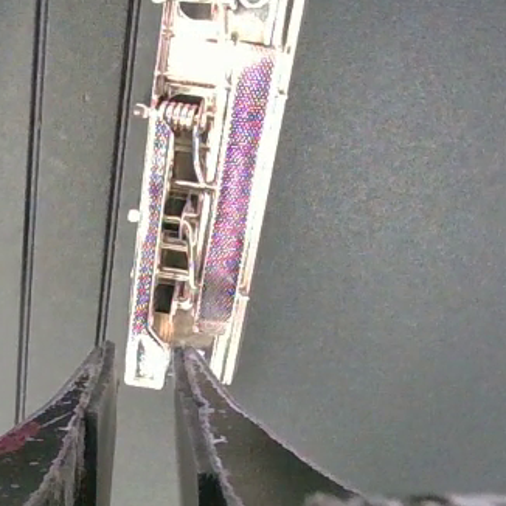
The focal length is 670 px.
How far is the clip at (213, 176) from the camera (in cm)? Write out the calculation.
True size ≈ 2.6 cm
Edge pixels: (144, 166), (267, 184)
Size in the image = √((267 - 144)² + (184 - 166)²) = 124 px
Distance from the camera = focal length × true size / size in the image = 670 × 2.6 / 124 = 14.0 cm
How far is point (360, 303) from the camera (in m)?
0.168
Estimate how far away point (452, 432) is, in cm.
18.0
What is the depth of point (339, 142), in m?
0.154
